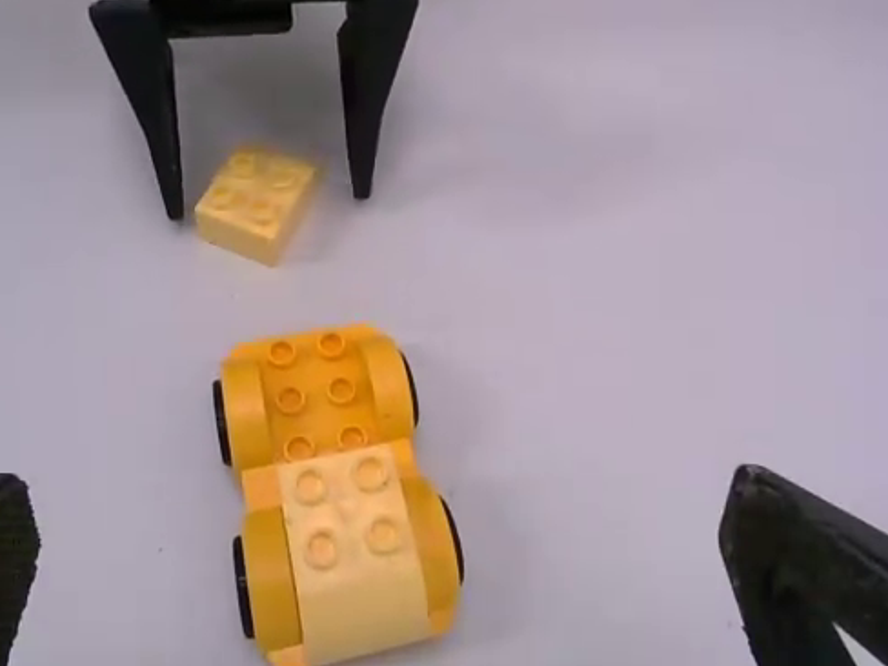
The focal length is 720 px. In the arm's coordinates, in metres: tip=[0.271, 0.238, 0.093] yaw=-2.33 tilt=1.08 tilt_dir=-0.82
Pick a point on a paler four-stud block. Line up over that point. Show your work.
Paler four-stud block: pixel (353, 595)
Going straight down, the gripper lands at: (338, 625)
Gap right in the picture ~ 0.004 m
Gap up in the picture ~ 0.006 m
Picture right, in the arm's axes = (cos(yaw), sin(yaw)) = (cos(-2.33), sin(-2.33)) = (-0.688, -0.725)
Picture up, in the arm's axes = (-sin(yaw), cos(yaw)) = (0.725, -0.688)
Move = gap right * picture right + gap up * picture up = 0.004 * (-0.688, -0.725) + 0.006 * (0.725, -0.688) = (0.002, -0.007) m
New position = tip + move = (0.271, 0.238) + (0.002, -0.007) = (0.273, 0.231) m
Distance to move = sqrt(0.002**2 + (-0.007)**2) = 0.007 m
Lined up before the move (within 0.02 m)? 0.007 < 0.02, so yes
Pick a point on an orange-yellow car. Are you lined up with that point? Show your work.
Orange-yellow car: pixel (321, 397)
Going straight down, the gripper lands at: (338, 625)
Gap right in the picture ~ -0.006 m
Gap up in the picture ~ 0.065 m
Picture right, in the arm's axes = (cos(yaw), sin(yaw)) = (cos(-2.33), sin(-2.33)) = (-0.688, -0.725)
Picture up, in the arm's axes = (-sin(yaw), cos(yaw)) = (0.725, -0.688)
Move = gap right * picture right + gap up * picture up = -0.006 * (-0.688, -0.725) + 0.065 * (0.725, -0.688) = (0.051, -0.040) m
New position = tip + move = (0.271, 0.238) + (0.051, -0.040) = (0.322, 0.198) m
Distance to move = sqrt(0.051**2 + (-0.040)**2) = 0.065 m
Lined up (within 0.02 m)? 0.065 >= 0.02, so no
